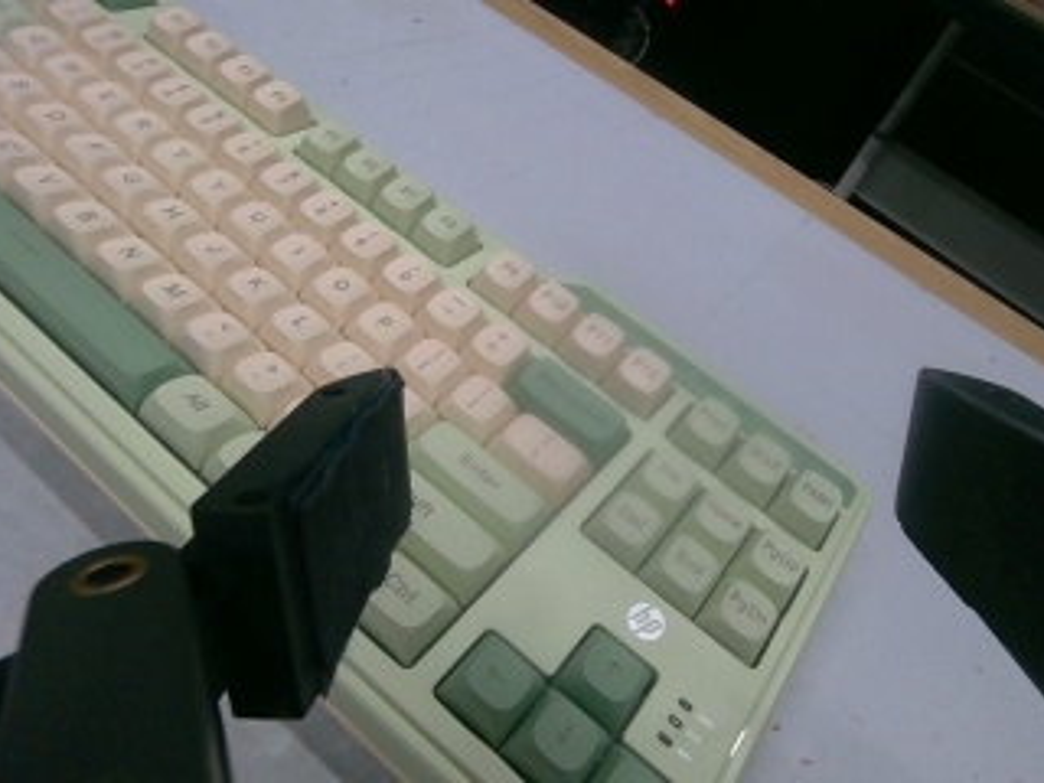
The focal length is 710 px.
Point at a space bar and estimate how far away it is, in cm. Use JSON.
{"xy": [102, 334], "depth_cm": 18.0}
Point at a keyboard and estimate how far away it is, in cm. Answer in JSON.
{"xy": [184, 256], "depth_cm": 20.6}
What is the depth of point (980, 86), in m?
1.403
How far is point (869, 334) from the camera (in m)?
0.363
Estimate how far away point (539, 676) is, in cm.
16.1
